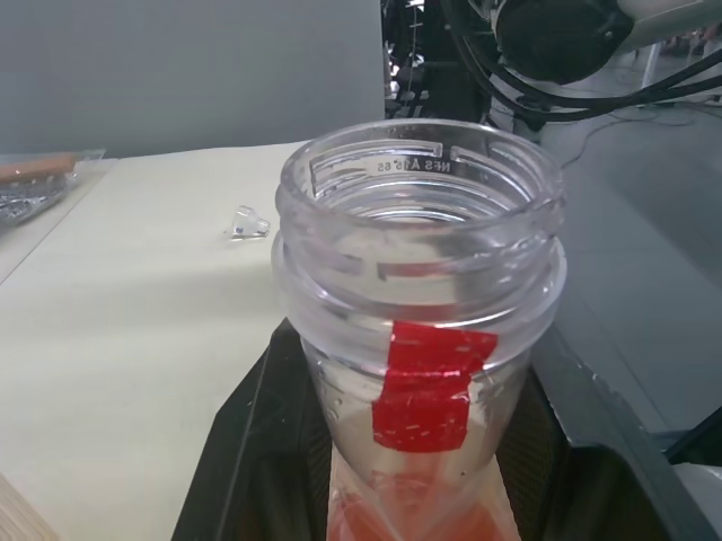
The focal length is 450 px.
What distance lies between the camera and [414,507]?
0.070 meters

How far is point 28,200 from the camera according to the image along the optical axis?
1.571ft

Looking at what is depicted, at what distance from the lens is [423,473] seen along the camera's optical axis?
0.065 metres

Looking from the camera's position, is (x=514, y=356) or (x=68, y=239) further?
(x=68, y=239)

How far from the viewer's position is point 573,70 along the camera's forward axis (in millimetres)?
261

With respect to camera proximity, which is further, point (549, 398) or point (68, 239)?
point (68, 239)

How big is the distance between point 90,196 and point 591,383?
595mm

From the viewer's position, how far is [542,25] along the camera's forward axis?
0.248 m

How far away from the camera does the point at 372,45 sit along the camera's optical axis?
617 millimetres

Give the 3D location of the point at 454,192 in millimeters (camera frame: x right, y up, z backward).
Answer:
(16, 13, -74)

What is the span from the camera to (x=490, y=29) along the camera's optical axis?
0.891ft

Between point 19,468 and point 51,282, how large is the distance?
7.63 inches

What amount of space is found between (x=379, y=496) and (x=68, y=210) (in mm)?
554

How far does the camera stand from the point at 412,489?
0.220 ft

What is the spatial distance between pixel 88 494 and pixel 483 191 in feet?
0.821

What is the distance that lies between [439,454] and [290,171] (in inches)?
1.80

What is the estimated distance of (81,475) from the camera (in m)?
0.231

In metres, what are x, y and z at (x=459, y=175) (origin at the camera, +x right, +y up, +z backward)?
(0.017, 0.015, -0.073)

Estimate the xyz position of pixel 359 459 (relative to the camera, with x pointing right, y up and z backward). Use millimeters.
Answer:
(0, -29, -67)

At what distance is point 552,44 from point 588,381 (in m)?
0.253

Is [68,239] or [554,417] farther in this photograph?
[68,239]
